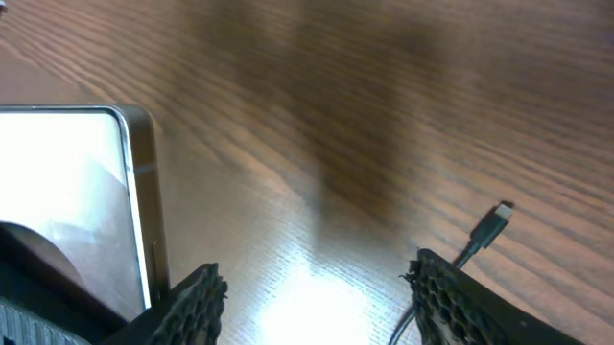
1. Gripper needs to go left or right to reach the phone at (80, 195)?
Left
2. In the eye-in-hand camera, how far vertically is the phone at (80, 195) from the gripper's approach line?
Up 32 mm
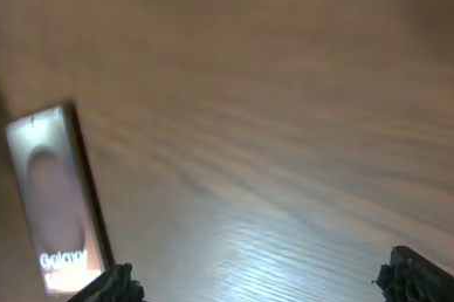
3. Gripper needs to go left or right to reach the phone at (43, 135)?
Left
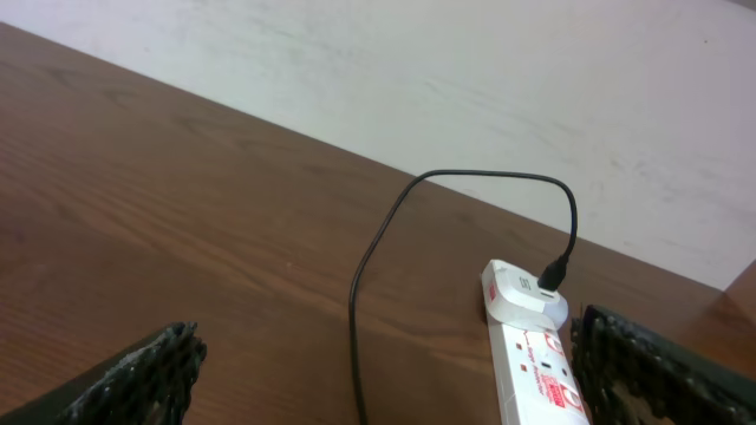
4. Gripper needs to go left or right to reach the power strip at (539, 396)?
Right
